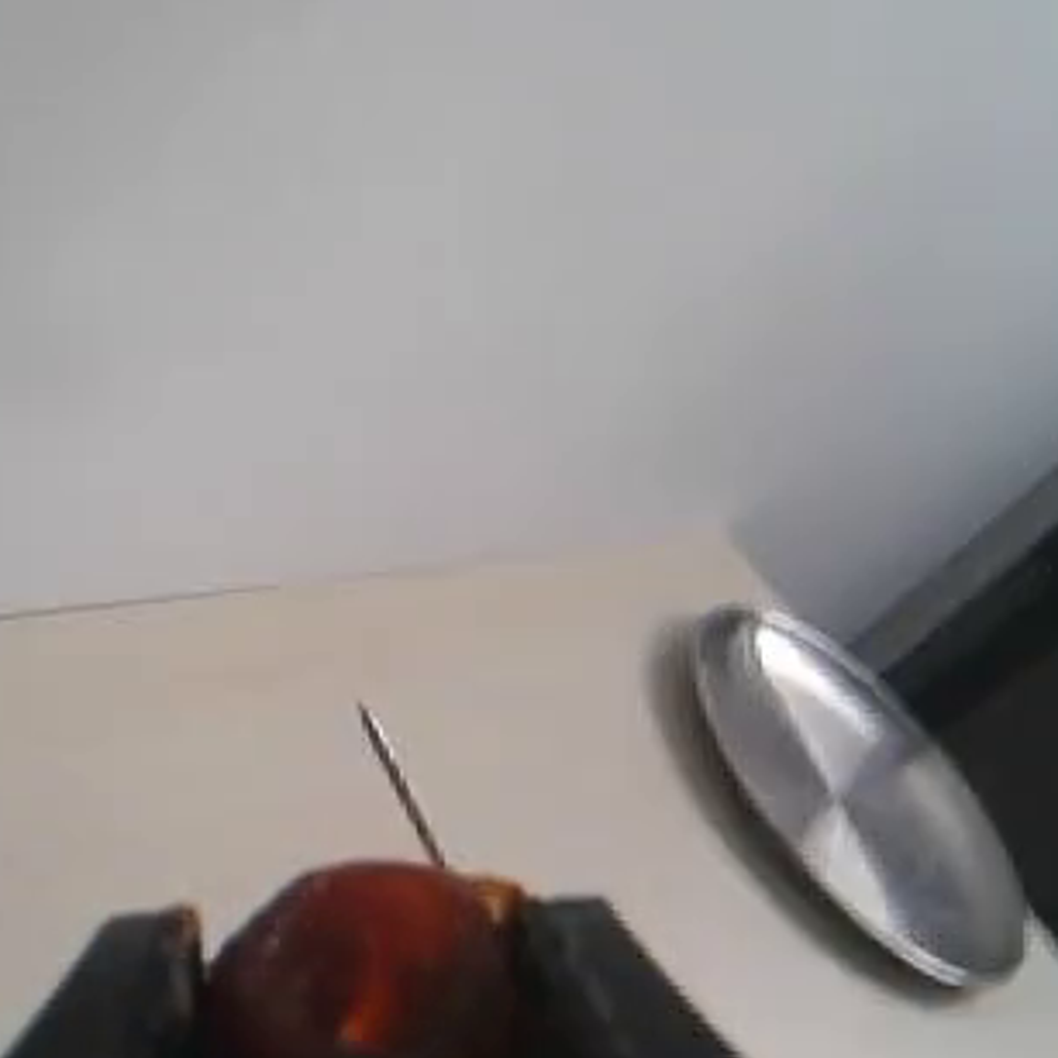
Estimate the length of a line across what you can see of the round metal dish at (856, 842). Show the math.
Physical size: about 21.5 cm
Edges: (707, 615), (1004, 974)
Size in pixels = sqrt((1004 - 707)^2 + (974 - 615)^2) = 466 px
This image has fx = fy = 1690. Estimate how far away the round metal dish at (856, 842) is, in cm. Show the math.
Distance = focal length * physical size / size in pixels = 1690 * 21.5 / 466 = 78.0 cm
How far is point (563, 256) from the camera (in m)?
0.550
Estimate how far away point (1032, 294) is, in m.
0.940
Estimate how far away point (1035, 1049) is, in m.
0.779
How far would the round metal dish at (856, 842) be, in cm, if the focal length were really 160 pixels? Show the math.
Distance = focal length * physical size / size in pixels = 160 * 21.5 / 466 = 7.4 cm
